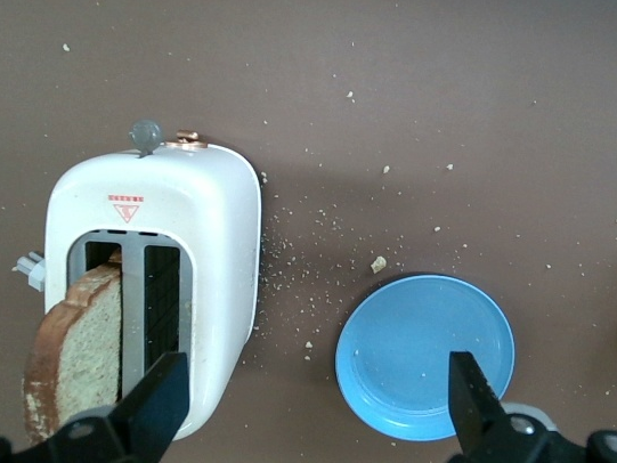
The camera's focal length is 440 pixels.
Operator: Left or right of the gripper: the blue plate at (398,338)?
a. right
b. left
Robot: a.
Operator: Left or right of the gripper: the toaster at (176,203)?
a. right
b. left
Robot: b.
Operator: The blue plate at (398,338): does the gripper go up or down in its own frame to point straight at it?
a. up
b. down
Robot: b.
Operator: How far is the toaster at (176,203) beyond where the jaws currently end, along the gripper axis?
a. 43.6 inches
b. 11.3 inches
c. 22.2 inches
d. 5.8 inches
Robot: d.
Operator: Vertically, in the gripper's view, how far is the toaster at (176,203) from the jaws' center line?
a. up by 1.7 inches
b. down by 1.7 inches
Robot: a.
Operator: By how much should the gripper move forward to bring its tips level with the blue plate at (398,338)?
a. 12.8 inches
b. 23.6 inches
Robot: a.
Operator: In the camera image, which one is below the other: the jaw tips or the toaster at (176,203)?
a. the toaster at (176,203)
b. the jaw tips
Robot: b.
